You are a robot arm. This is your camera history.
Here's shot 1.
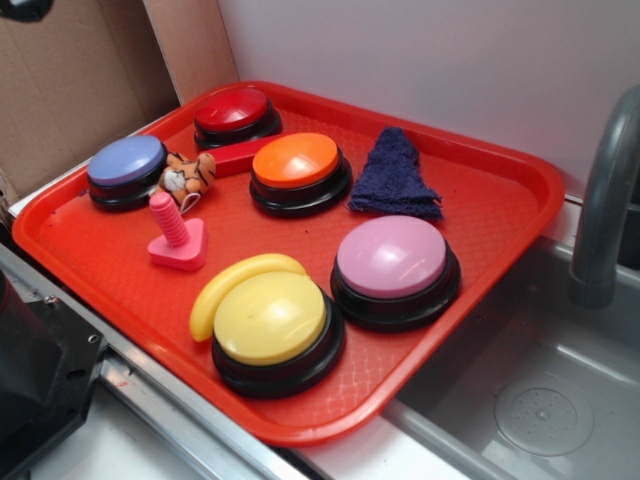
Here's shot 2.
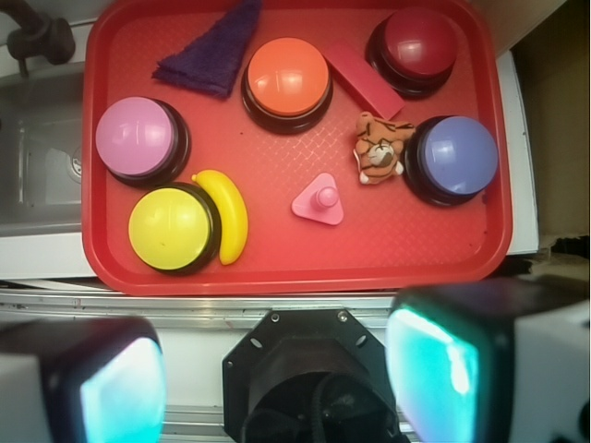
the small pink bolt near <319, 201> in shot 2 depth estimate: 0.238 meters
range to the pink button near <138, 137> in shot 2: 0.259 meters
